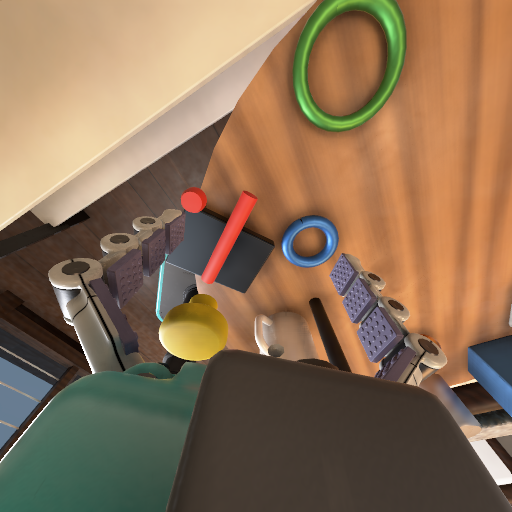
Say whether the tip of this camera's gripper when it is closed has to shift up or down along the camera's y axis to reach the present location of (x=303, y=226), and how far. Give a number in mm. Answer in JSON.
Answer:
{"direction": "up", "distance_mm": 29}

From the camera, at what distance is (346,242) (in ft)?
0.897

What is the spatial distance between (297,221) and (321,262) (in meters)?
0.068

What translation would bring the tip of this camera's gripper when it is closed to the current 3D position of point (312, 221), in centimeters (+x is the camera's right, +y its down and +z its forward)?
(6.4, -3.4, 9.3)

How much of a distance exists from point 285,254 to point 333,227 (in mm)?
69

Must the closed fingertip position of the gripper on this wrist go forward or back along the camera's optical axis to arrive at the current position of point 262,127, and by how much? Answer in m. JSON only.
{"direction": "forward", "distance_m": 0.058}

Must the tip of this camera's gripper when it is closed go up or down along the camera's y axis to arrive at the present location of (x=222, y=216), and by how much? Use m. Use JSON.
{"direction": "up", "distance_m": 0.042}

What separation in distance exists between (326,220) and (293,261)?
0.221 feet

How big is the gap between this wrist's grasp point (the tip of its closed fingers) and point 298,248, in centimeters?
13.9

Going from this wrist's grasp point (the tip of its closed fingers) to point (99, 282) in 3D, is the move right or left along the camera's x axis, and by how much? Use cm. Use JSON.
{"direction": "left", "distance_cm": 6.1}

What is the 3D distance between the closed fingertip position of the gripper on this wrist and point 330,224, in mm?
134

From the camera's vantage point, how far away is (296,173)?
9.05 inches

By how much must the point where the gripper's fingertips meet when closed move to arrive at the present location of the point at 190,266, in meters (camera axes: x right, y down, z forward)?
(-0.094, 0.022, 0.119)

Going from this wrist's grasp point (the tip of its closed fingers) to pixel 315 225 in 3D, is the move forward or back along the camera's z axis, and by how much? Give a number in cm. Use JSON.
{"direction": "forward", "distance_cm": 9.5}

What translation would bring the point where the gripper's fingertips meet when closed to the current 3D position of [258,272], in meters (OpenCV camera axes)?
(-0.001, 0.031, 0.127)

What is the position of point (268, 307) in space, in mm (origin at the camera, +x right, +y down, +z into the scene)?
(21, 86, 330)

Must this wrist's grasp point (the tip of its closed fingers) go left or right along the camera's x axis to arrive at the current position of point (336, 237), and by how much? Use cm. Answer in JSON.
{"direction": "right", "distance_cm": 9.8}

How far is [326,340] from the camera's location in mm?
254

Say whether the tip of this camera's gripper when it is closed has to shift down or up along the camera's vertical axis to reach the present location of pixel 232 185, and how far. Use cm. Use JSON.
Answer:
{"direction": "up", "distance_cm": 7.6}

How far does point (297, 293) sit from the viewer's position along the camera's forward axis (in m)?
0.316
